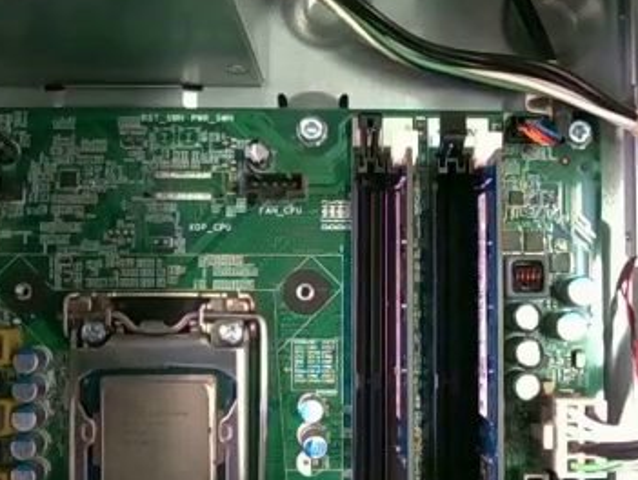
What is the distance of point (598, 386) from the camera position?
0.19 meters

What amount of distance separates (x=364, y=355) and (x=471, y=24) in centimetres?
10.0

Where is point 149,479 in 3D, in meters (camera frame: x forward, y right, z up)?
(0.184, -0.043, -0.061)

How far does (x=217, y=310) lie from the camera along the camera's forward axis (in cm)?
19.2

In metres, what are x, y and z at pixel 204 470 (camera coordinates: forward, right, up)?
(0.184, -0.029, -0.059)

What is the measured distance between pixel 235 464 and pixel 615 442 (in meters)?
0.09

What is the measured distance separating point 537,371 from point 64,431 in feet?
0.41

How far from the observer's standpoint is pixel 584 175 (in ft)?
0.64

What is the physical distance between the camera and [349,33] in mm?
210

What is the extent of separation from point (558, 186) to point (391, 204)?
0.153 feet

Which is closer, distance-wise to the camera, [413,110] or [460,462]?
[460,462]

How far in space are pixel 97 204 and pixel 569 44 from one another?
0.461 ft

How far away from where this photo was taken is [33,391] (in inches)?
7.31

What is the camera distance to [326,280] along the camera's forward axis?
19.4 cm

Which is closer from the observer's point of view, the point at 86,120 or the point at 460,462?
the point at 460,462

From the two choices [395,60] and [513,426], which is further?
[395,60]

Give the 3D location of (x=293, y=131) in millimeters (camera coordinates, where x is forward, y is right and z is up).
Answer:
(198, -7, 29)

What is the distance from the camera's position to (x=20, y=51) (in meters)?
0.19

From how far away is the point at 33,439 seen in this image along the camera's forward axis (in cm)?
18.5

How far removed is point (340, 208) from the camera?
7.70 inches
